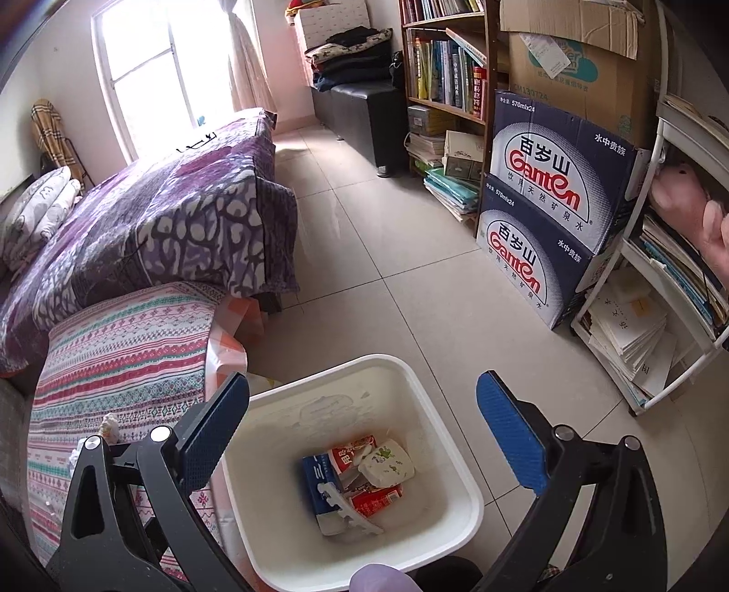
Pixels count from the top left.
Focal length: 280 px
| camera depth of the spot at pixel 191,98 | 63.1 inches. |
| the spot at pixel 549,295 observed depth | 21.9 inches. |
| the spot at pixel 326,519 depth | 13.7 inches. |
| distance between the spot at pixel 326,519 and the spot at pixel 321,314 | 18.5 inches. |
